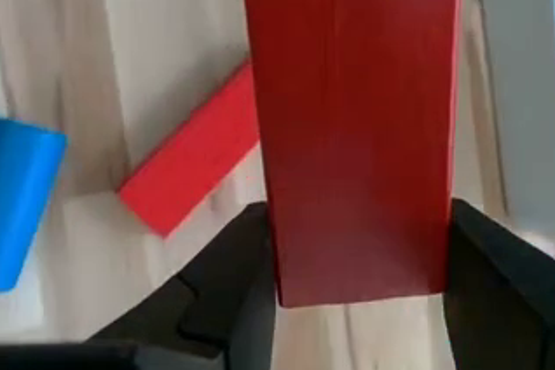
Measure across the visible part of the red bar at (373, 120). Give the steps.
Actual span: about 2.9 cm
Endpoints: (261, 129), (454, 114)
Span in the image = sqrt((454 - 261)^2 + (129 - 114)^2) = 194 px
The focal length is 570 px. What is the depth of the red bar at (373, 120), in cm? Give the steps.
Depth = focal length * actual span / span in the image = 570 * 2.9 / 194 = 8.5 cm
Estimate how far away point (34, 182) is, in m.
0.208
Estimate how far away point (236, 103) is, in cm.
24.7
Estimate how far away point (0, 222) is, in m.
0.203
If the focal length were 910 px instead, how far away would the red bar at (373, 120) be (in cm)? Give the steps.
Depth = focal length * actual span / span in the image = 910 * 2.9 / 194 = 13.6 cm
